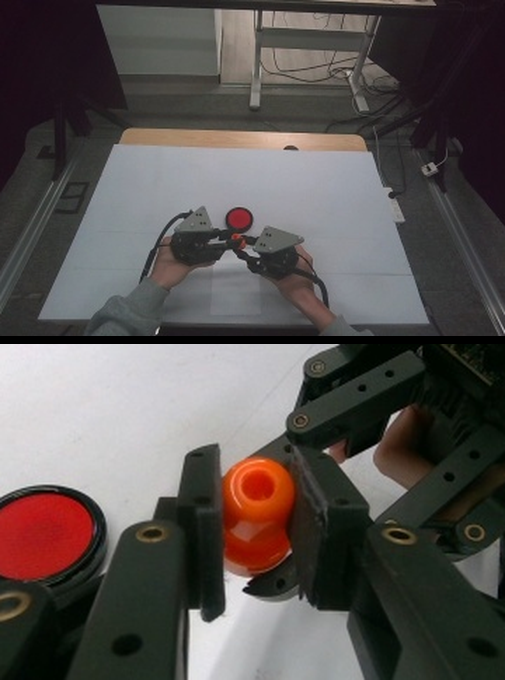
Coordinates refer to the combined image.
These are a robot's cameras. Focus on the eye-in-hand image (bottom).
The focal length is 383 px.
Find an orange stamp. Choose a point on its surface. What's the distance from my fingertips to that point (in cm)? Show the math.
Where the fingertips would meet: at (245, 498), depth ~ 10.8 cm
Orange stamp: at (257, 522), depth ~ 10.1 cm
Ahead = object depth - fingertip depth = 10.1 - 10.8 = -0.7 cm
Right of the fingertips ~ 0.3 cm
Down from the fingertips ~ 0.7 cm
Straight-line distance = sqrt(ahead**2 + right**2 + down**2) = sqrt((-0.7)**2 + 0.3**2 + 0.7**2) = 1.0 cm
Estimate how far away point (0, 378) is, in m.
0.293
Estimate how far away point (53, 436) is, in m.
0.262
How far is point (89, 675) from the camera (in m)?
0.049
